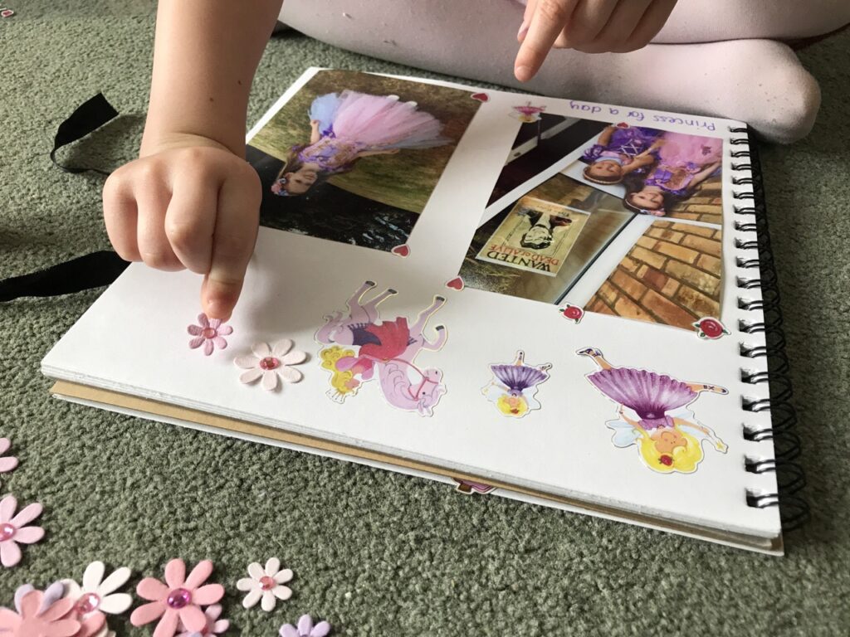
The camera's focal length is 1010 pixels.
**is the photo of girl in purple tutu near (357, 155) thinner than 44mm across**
no

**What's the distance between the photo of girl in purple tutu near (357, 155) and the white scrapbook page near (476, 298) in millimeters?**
127mm

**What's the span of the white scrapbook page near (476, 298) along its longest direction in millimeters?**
282mm

